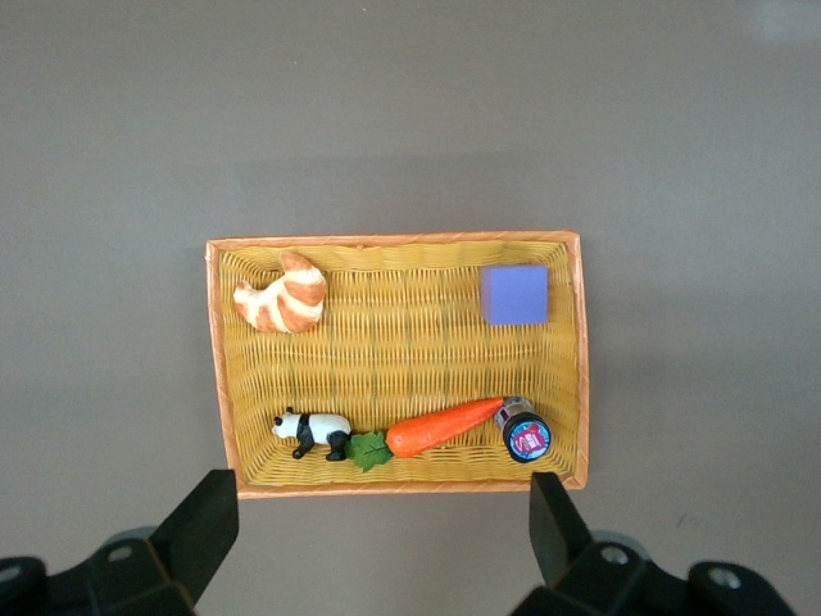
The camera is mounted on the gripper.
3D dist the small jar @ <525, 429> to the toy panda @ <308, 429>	24.2cm
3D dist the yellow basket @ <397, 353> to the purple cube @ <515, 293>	16.0cm
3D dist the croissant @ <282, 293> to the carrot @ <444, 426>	23.5cm
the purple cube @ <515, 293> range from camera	52.4cm
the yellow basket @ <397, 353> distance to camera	59.2cm
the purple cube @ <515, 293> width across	7.0cm
